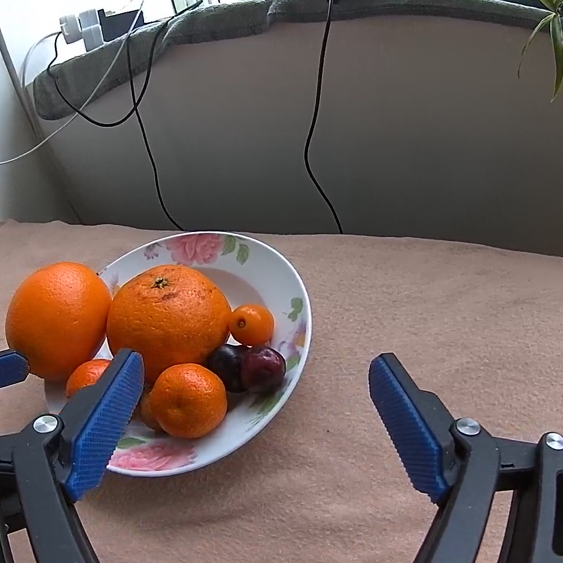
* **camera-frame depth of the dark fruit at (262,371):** 0.154 m.
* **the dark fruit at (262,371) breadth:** 0.021 m.
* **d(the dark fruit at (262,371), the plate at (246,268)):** 0.095 m.
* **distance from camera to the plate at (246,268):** 0.236 m.
